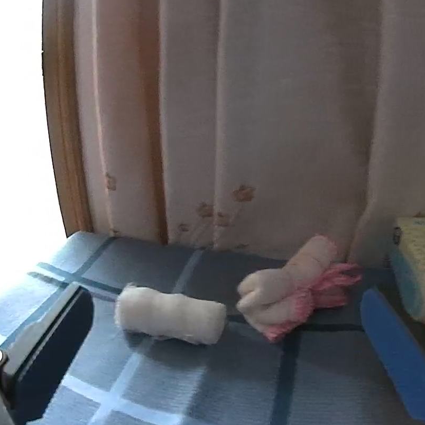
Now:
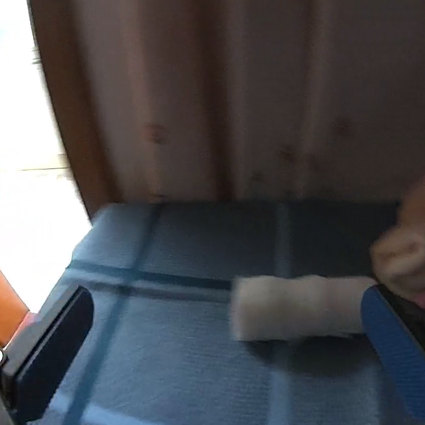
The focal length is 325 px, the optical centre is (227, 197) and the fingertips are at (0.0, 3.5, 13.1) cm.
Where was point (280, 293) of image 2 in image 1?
[149, 299]
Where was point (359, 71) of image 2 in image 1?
[258, 147]
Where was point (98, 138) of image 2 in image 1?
[81, 181]
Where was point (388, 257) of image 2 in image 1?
[244, 294]
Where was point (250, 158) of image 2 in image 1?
[174, 211]
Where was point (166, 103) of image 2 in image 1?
[114, 158]
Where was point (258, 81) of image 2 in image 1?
[180, 151]
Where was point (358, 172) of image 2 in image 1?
[265, 232]
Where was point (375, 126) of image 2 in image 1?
[276, 193]
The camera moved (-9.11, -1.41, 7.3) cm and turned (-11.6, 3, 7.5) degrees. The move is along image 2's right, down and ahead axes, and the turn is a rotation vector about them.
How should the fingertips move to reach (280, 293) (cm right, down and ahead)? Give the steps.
Match in image 1: (149, 299)
Lens distortion: small
With the camera's turn undone = (149, 299) rotated by (11.6, -3, -7.5) degrees = (144, 241)
Shift in x = 144 - 280 = -136 px
Pixels from centre = 144 - 227 = -83 px
Depth = (focal length · move right - pixels from centre · move ahead) / shift = (325 · (-9.11) - (-83) · 7.3) / (-136) = (-2960.75 - (-605.9)) / (-136) = -2354.85 / (-136) = 17.3 cm
Right of the camera ≈ 3.0 cm
Down from the camera ≈ 5.4 cm
Offset = (right, down, depth) - fingertips = (3.0, 5.4, 17.3) - (0.0, 3.5, 13.1) = (3.0, 1.9, 4.2) cm
Between the fingers? no
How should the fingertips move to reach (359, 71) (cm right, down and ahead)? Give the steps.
Match in image 1: (258, 147)
Lens distortion: too large to triangulate
Estimated depth ≈ 19.8 cm
Right of the camera ≈ 9.1 cm
Down from the camera ≈ -8.6 cm
Offset = (right, down, depth) - fingertips = (9.1, -8.6, 19.8) - (0.0, 3.5, 13.1) = (9.1, -12.1, 6.7) cm
Between the fingers? no
